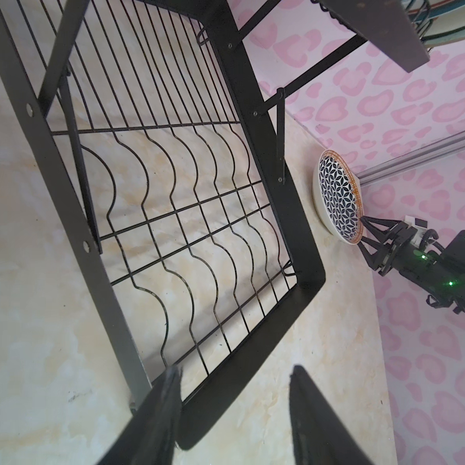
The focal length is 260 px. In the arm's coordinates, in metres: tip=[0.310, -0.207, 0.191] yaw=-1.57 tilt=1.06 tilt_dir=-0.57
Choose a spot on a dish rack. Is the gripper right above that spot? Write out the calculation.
Dish rack: pixel (182, 215)
Where the gripper would land: (84, 354)
Gap right in the image ≈ 0.071 m
Gap up in the image ≈ 0.133 m
Image right, in the arm's axes = (cos(yaw), sin(yaw)) = (cos(-1.57), sin(-1.57)) = (0.001, -1.000)
Image up, in the arm's axes = (-sin(yaw), cos(yaw)) = (1.000, 0.001)
Move = gap right × image right + gap up × image up = 0.071 × (0.001, -1.000) + 0.133 × (1.000, 0.001) = (0.133, -0.071) m
New position = tip + move = (0.310, -0.207) + (0.133, -0.071) = (0.443, -0.278) m
Distance to move = √(0.133² + (-0.071)²) = 0.151 m
Lined up (within 0.02 m)? 0.151 ≥ 0.02, so no
